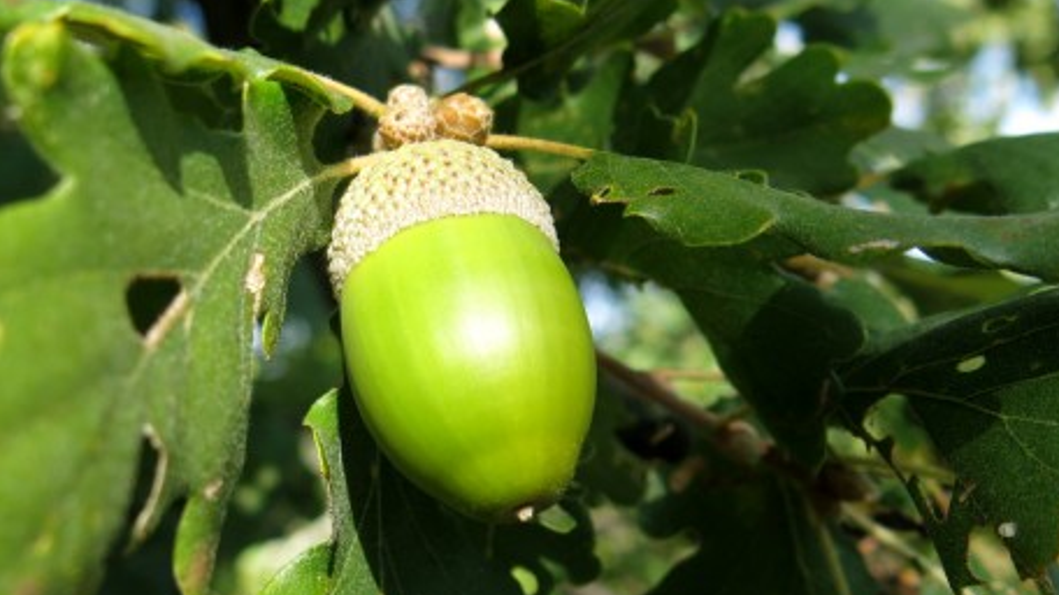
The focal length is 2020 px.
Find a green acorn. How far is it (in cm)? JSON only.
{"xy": [463, 326], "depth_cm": 14.1}
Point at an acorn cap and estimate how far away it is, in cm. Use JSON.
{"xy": [428, 198], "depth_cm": 14.9}
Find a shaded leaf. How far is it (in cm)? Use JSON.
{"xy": [82, 342], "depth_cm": 12.5}
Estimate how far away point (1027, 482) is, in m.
0.153
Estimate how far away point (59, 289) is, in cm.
12.5
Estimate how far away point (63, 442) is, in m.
0.123
